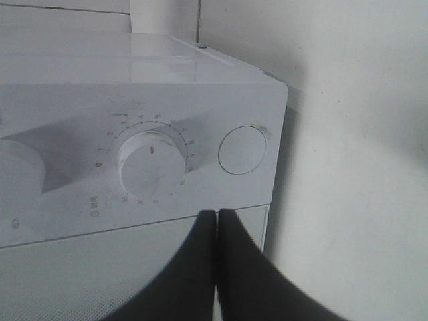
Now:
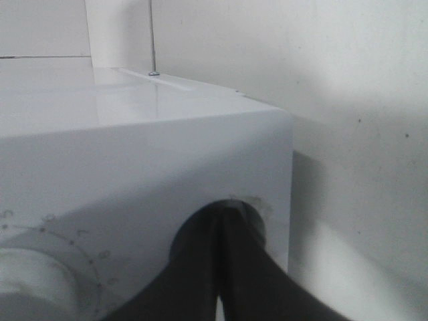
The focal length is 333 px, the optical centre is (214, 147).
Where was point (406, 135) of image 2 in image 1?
[339, 102]
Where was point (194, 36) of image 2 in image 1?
[234, 23]
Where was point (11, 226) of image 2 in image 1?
[159, 122]
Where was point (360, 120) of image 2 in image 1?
[322, 93]
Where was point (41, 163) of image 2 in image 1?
[174, 96]
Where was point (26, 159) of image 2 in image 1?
[168, 93]
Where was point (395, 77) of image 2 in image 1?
[338, 73]
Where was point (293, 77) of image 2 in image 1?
[294, 64]
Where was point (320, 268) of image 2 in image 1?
[294, 173]
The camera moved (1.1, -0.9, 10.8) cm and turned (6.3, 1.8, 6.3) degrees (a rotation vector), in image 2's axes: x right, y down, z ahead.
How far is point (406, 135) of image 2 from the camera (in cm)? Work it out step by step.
Same point in image 1: (339, 102)
Lens distortion: small
Corrected for the turn = (339, 102) rotated by (-6.3, -1.8, -6.3) degrees = (322, 127)
Disparity in x = 322 - 406 = -84 px
Pixels from centre = 322 - 214 = 108 px
Depth = (focal length × move right - pixels from centre × move ahead) / disparity = (333 × 1.1 - 108 × 10.8) / (-84) = (366.3 - 1166.4) / (-84) = -800.1 / (-84) = 9.5 cm
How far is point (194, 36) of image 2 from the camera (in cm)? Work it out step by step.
Same point in image 1: (234, 23)
Lens distortion: small
Corrected for the turn = (234, 23) rotated by (-6.3, -1.8, -6.3) degrees = (212, 62)
Disparity in y = 62 - 36 = 26 px
Pixels from centre = 62 - 147 = -85 px
Depth = (focal length × move down - pixels from centre × move ahead) / disparity = (333 × (-0.9) - (-85) × 10.8) / 26 = (-299.7 - (-918)) / 26 = 618.3 / 26 = 23.8 cm
